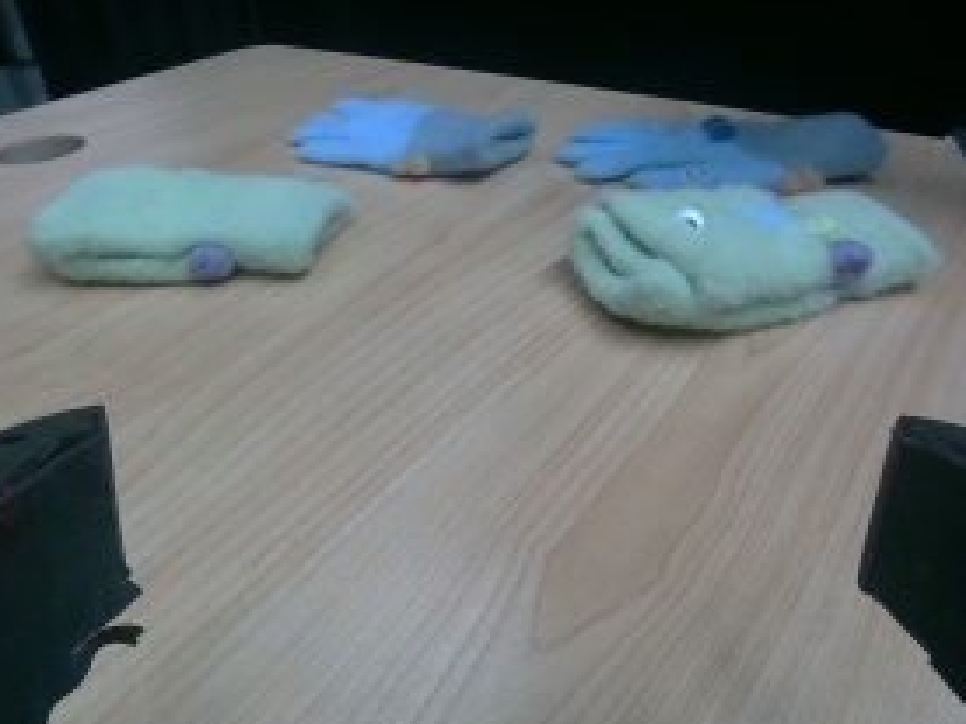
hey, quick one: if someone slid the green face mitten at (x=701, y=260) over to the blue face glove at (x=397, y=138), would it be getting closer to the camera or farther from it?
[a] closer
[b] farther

[b]

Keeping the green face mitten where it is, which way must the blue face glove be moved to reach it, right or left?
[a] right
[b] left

[a]

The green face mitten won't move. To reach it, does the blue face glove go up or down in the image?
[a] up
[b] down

[b]

